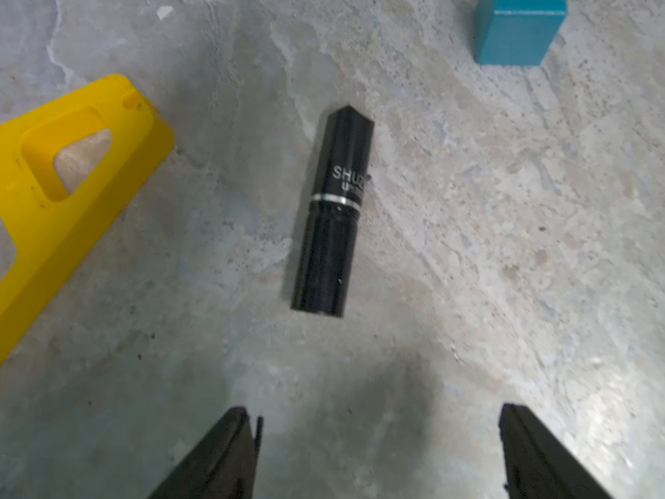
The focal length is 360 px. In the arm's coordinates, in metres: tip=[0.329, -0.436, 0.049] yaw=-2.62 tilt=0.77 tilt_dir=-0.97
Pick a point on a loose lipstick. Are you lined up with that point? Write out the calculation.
Loose lipstick: at (331, 213)
Going straight down, the gripper lands at: (385, 399)
Gap right in the image ≈ -0.017 m
Gap up in the image ≈ 0.062 m
Image right, in the arm's axes = (cos(yaw), sin(yaw)) = (cos(-2.62), sin(-2.62)) = (-0.867, -0.498)
Image up, in the arm's axes = (-sin(yaw), cos(yaw)) = (0.498, -0.867)
Move = gap right × image right + gap up × image up = -0.017 × (-0.867, -0.498) + 0.062 × (0.498, -0.867) = (0.046, -0.045) m
New position = tip + move = (0.329, -0.436) + (0.046, -0.045) = (0.375, -0.481) m
Distance to move = √(0.046² + (-0.045)²) = 0.064 m
Lined up (within 0.02 m)? 0.064 ≥ 0.02, so no
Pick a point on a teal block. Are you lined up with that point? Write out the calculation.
Teal block: at (521, 6)
Going straight down, the gripper lands at: (385, 399)
Gap right in the image ≈ 0.056 m
Gap up in the image ≈ 0.136 m
Image right, in the arm's axes = (cos(yaw), sin(yaw)) = (cos(-2.62), sin(-2.62)) = (-0.867, -0.498)
Image up, in the arm's axes = (-sin(yaw), cos(yaw)) = (0.498, -0.867)
Move = gap right × image right + gap up × image up = 0.056 × (-0.867, -0.498) + 0.136 × (0.498, -0.867) = (0.019, -0.146) m
New position = tip + move = (0.329, -0.436) + (0.019, -0.146) = (0.348, -0.582) m
Distance to move = √(0.019² + (-0.146)²) = 0.147 m
Lined up (within 0.02 m)? 0.147 ≥ 0.02, so no
